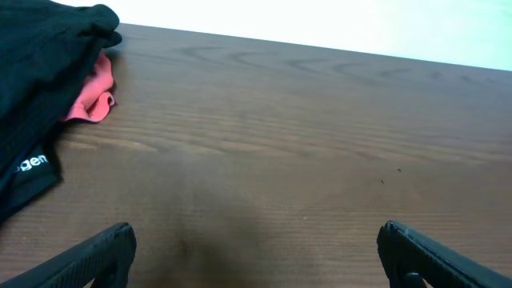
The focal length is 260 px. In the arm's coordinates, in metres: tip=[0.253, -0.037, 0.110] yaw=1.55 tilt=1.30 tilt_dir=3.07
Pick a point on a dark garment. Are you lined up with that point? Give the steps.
Dark garment: at (56, 35)
Going straight down, the gripper lands: below the picture
Offset right in the picture ≈ -0.202 m
Offset up in the picture ≈ 0.220 m
Picture right, in the arm's axes = (cos(yaw), sin(yaw)) = (cos(1.55), sin(1.55)) = (0.021, 1.000)
Picture up, in the arm's axes = (-sin(yaw), cos(yaw)) = (-1.000, 0.021)
Move = offset right × picture right + offset up × picture up = -0.202 × (0.021, 1.000) + 0.220 × (-1.000, 0.021) = (-0.224, -0.197) m
Target = tip + move = (0.253, -0.037) + (-0.224, -0.197) = (0.029, -0.234) m
Distance to move = √((-0.224)² + (-0.197)²) = 0.298 m
Lined up (within 0.02 m)? 0.298 ≥ 0.02, so no
